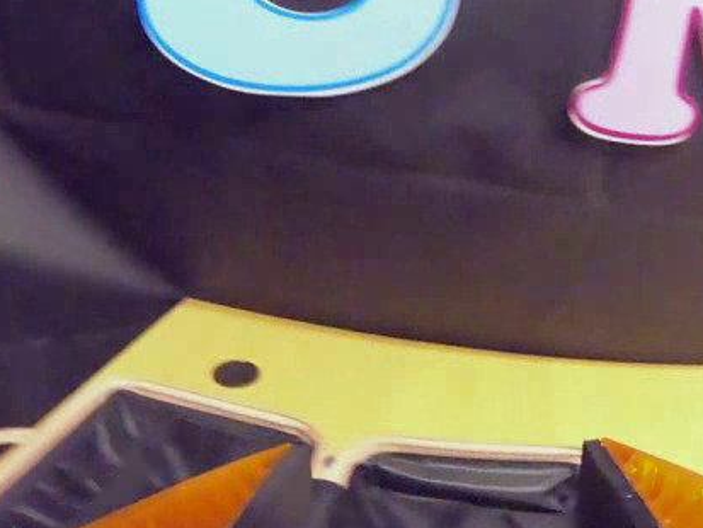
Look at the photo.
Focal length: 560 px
point (649, 256) or point (142, 283) nearer to camera
Tell me briefly. Answer: That's point (649, 256).
Please verify whether the lens is less than 90cm from point (412, 341). Reply YES or NO. Answer: YES.
How far is point (702, 67) from where the picture was taken? Roughly is fine. Tell me briefly. Answer: Looks like 37cm.
Estimate depth: point (227, 402). Roughly is fine. Tell me briefly. Answer: I'd estimate 46cm.
At what distance from the camera does point (380, 404) appear? Roughly is fine. Tell me briefly. Answer: The camera is 56cm from point (380, 404).
